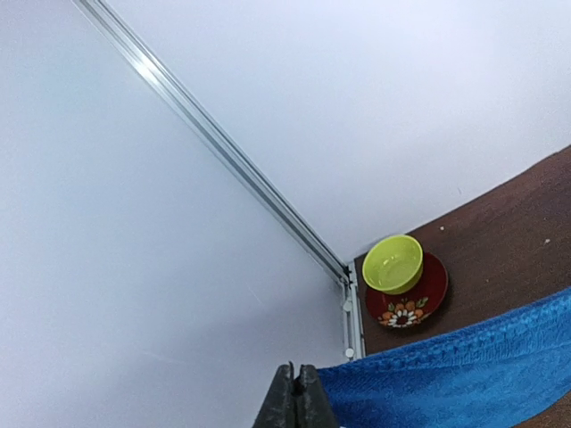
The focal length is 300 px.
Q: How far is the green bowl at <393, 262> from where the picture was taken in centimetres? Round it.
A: 54
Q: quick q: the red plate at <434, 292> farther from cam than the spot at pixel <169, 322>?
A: yes
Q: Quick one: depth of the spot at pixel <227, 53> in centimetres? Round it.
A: 42
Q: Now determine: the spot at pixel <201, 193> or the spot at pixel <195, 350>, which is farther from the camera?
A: spot at pixel <201, 193>
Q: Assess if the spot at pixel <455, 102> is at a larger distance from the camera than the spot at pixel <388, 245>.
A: no
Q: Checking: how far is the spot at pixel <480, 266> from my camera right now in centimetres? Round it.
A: 43
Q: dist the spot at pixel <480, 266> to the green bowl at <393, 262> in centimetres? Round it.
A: 16
